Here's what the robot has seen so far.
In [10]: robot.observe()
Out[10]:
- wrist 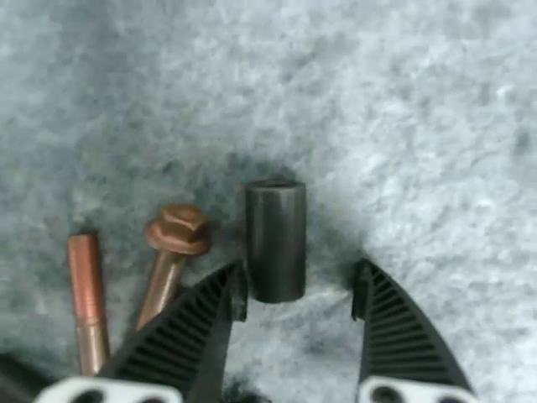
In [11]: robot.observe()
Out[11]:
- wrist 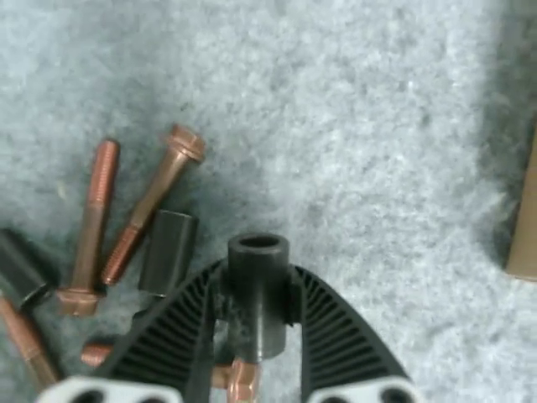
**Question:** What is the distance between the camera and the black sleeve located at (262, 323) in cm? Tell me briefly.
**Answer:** Roughly 11.3 centimeters from the viewpoint.

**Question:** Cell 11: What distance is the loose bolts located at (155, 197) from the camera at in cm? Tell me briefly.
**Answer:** About 15.5 centimeters.

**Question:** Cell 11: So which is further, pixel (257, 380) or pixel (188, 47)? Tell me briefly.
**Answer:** Probably pixel (188, 47).

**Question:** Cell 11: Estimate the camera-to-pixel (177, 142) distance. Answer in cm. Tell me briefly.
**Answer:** Roughly 15.4 centimeters from the viewpoint.

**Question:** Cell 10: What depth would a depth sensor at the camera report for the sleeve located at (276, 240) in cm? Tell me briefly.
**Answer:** About 11.8 centimeters.

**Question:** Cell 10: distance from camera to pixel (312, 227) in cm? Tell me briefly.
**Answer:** Depth: 13.5 centimeters.

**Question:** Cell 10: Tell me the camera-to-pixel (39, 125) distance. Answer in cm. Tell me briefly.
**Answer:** Maybe 13.7 centimeters.

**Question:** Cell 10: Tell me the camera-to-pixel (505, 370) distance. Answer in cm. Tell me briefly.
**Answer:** The depth is 13.4 centimeters.

